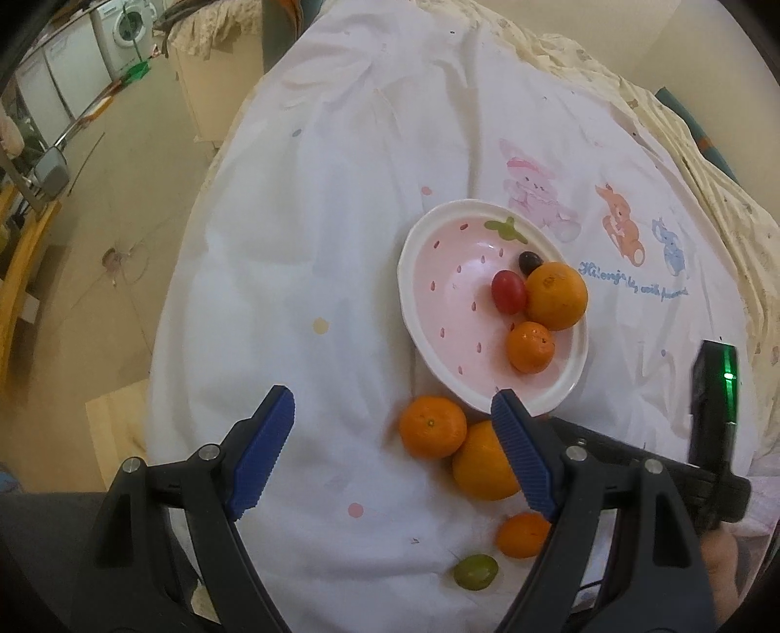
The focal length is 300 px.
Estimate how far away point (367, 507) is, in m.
0.165
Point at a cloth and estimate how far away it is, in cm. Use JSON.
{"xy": [317, 219], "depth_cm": 21.2}
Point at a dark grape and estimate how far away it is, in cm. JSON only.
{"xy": [528, 261], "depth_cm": 27.1}
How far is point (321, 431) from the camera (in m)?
0.176
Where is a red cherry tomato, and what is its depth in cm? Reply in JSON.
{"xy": [508, 290], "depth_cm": 24.0}
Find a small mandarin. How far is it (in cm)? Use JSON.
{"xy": [521, 535], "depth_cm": 15.4}
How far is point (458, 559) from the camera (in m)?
0.160
